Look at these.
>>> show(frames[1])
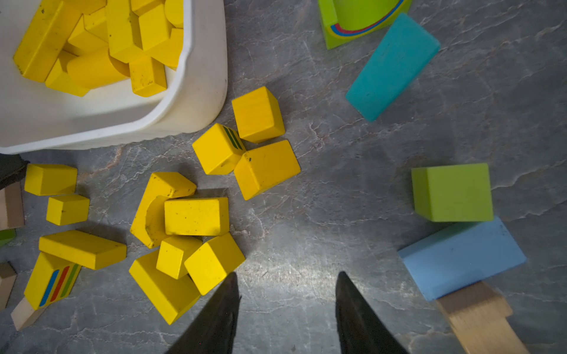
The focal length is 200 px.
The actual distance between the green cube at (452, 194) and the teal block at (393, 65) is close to 3.2in.
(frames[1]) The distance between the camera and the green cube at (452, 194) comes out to 4.5in.
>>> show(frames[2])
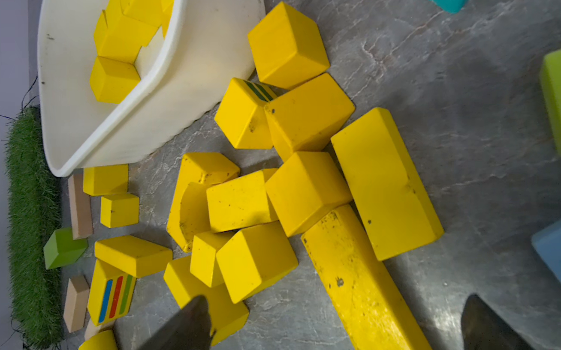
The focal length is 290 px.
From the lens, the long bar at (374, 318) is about 5.2in away.
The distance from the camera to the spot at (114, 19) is 10.9in.
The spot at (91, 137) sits 8.3in from the camera.
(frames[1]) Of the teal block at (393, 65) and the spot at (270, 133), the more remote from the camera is the spot at (270, 133).
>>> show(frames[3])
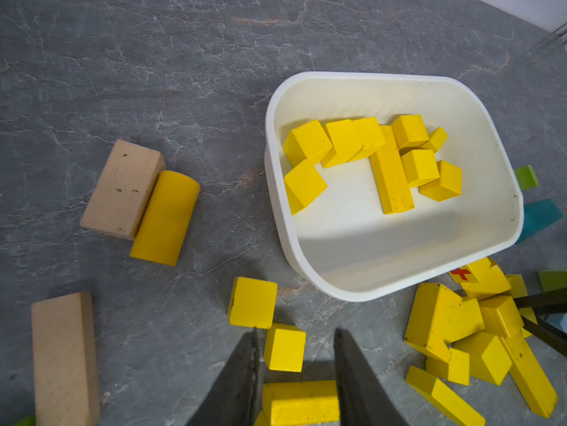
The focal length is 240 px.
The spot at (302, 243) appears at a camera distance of 8.7in.
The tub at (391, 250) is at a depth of 9.7in.
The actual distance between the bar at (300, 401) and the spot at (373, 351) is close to 3.5in.
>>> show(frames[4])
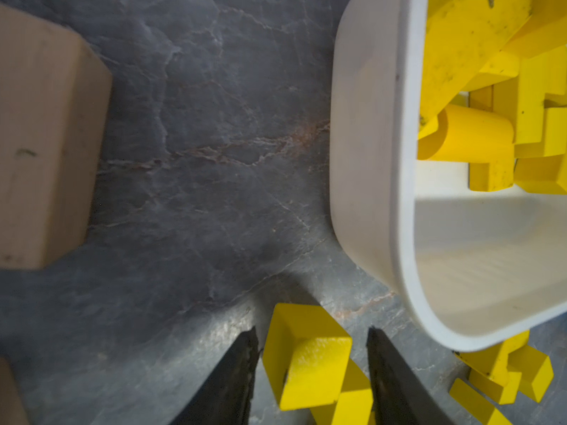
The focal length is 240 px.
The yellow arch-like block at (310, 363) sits 4.0in from the camera.
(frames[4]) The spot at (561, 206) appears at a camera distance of 7.1in.
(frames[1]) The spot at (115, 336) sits 8.9in from the camera.
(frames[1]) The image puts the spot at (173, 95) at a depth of 4.8in.
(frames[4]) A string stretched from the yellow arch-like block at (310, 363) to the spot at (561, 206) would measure 9.8in.
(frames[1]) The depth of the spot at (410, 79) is 4.9in.
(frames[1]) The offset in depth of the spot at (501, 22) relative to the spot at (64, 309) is -4.7in.
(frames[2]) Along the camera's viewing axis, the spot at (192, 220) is 8.8in out.
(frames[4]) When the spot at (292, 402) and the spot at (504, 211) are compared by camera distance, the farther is the spot at (504, 211).
